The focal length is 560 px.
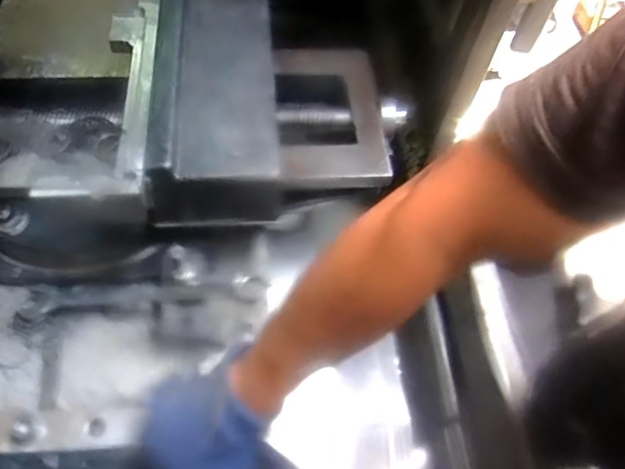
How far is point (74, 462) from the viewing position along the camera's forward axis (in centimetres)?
52.6

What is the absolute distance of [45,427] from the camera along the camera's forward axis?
58.1 cm

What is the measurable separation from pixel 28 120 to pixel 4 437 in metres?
0.354

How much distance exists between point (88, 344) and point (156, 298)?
103 millimetres

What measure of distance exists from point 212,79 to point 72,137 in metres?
0.179

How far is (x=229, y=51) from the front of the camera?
64.8 centimetres

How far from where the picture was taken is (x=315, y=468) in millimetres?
1132

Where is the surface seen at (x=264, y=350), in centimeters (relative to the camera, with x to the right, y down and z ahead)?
(-3.5, 8.0, 38.9)

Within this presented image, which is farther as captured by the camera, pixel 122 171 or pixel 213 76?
pixel 213 76

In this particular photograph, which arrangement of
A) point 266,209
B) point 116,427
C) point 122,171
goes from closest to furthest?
point 122,171, point 116,427, point 266,209

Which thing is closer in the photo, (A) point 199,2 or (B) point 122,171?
(B) point 122,171

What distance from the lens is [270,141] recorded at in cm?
59.4

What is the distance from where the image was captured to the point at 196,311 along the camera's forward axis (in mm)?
622

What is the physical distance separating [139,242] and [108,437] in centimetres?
22.7

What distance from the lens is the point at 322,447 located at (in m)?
1.149

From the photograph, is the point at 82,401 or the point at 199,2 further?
the point at 199,2

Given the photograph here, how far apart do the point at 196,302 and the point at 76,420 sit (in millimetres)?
175

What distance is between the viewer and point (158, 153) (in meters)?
0.536

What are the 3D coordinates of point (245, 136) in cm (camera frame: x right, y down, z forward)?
(-7.4, -10.6, 58.8)

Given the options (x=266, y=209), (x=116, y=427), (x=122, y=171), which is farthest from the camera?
(x=266, y=209)

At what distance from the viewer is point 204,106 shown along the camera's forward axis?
59.6cm

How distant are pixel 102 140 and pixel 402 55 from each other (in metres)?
1.113

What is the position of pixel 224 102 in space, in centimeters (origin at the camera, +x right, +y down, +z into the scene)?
(-9.9, -14.8, 60.8)
